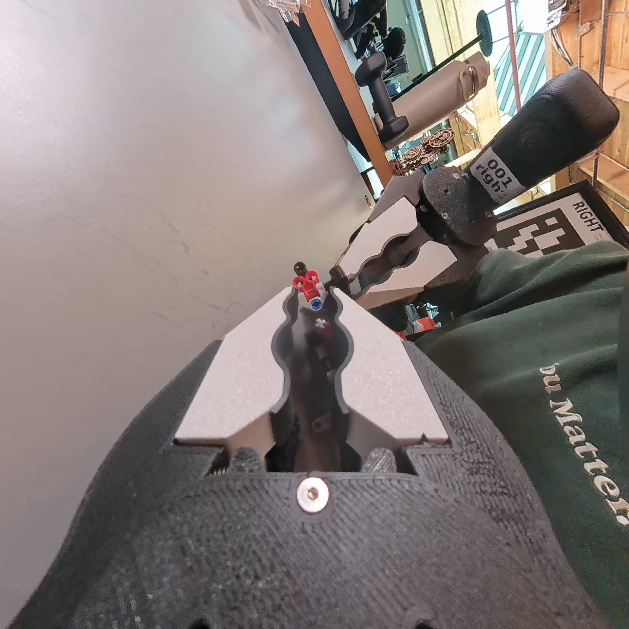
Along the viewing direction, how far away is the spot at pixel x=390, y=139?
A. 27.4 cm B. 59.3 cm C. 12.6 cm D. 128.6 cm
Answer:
B. 59.3 cm
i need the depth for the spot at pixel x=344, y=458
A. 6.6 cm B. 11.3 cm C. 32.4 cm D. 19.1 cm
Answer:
D. 19.1 cm
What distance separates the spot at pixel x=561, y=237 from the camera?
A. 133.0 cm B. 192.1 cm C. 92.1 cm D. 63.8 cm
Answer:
D. 63.8 cm
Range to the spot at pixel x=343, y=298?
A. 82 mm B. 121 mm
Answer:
B. 121 mm
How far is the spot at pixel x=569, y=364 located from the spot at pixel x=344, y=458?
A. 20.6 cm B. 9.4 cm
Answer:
A. 20.6 cm
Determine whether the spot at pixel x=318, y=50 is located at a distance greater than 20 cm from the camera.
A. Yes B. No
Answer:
A. Yes
